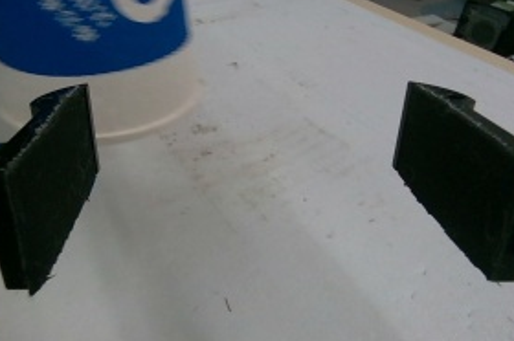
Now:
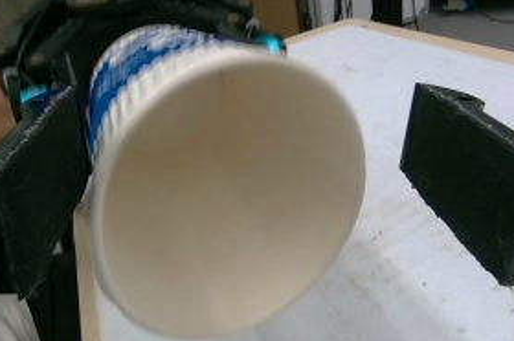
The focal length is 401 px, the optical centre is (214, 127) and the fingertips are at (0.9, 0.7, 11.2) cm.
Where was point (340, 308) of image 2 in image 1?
[230, 219]
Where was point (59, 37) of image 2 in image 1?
out of view
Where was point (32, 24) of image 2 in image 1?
out of view
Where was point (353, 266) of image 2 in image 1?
[245, 183]
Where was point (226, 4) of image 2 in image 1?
out of view
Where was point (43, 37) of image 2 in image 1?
out of view
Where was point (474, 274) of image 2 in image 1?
[345, 192]
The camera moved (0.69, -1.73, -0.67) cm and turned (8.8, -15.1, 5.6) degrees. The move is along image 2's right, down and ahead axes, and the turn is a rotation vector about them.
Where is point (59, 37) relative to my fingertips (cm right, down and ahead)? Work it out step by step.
Same point in image 1: out of view, so can't triangulate
Depth by eye ≈ 17.2 cm
Right of the camera = (x - centre x) * depth / focal length = (59 - 214) * 17.2 / 401 = -6.6 cm
Down from the camera = (y - centre y) * depth / focal length = (37 - 127) * 17.2 / 401 = -3.9 cm
Offset = (right, down, depth) - fingertips = (-6.6, -3.9, 17.2) - (0.9, 0.7, 11.2) = (-7.5, -4.6, 6.0) cm
Between the fingers? no
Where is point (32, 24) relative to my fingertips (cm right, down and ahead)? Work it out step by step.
Same point in image 1: out of view, so can't triangulate
Depth by eye ≈ 18.2 cm
Right of the camera = (x - centre x) * depth / focal length = (32 - 214) * 18.2 / 401 = -8.3 cm
Down from the camera = (y - centre y) * depth / focal length = (24 - 127) * 18.2 / 401 = -4.7 cm
Offset = (right, down, depth) - fingertips = (-8.3, -4.7, 18.2) - (0.9, 0.7, 11.2) = (-9.2, -5.4, 7.0) cm
Between the fingers? no
